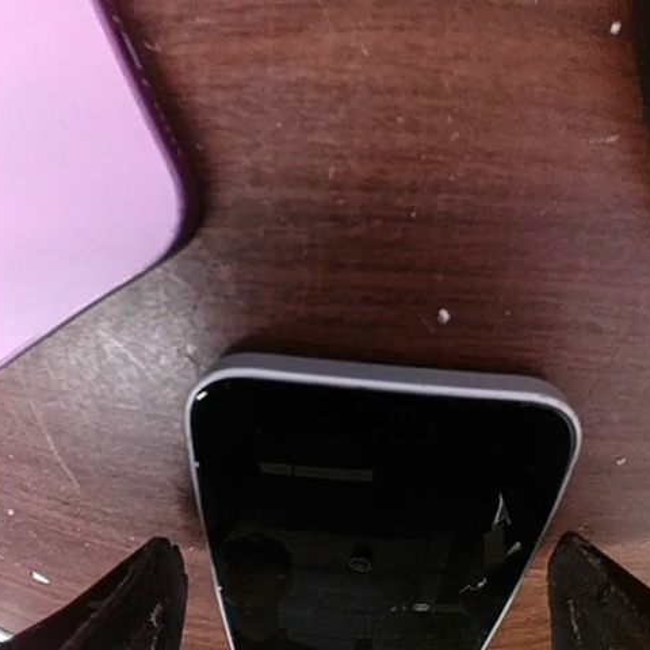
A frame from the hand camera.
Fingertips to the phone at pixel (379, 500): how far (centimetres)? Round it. I estimate 2 centimetres.
